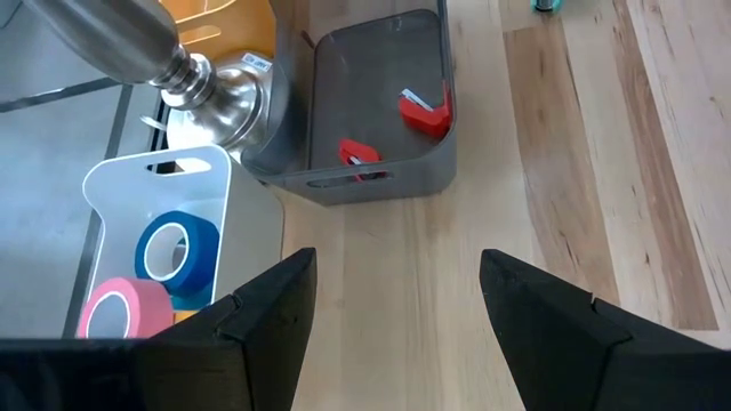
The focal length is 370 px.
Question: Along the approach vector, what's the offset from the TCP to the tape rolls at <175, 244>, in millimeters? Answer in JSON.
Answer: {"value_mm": 154}

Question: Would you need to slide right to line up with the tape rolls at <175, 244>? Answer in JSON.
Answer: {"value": false}

